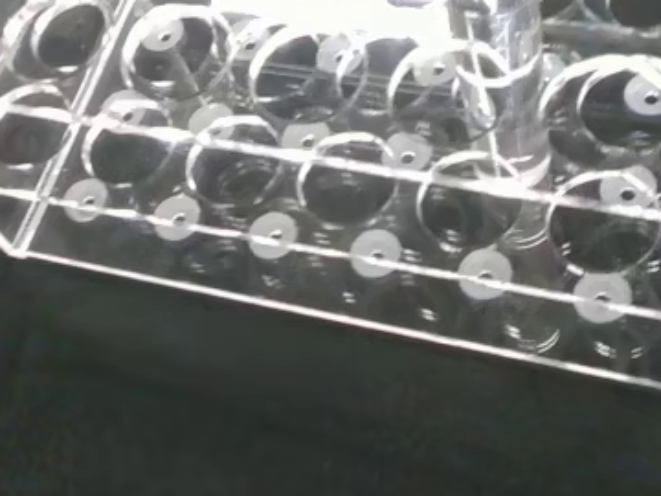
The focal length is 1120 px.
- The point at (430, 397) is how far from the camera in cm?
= 22.5
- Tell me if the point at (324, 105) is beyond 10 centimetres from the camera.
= yes
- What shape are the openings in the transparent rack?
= The openings in the transparent rack are circular.
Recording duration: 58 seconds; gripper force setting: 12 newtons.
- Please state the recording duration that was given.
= The recording duration given was 58 seconds.
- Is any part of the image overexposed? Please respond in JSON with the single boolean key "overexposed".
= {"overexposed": true}
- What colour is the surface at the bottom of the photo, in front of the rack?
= The surface at the bottom of the photo is very dark, appearing nearly black.
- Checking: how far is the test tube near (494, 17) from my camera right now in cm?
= 18.3
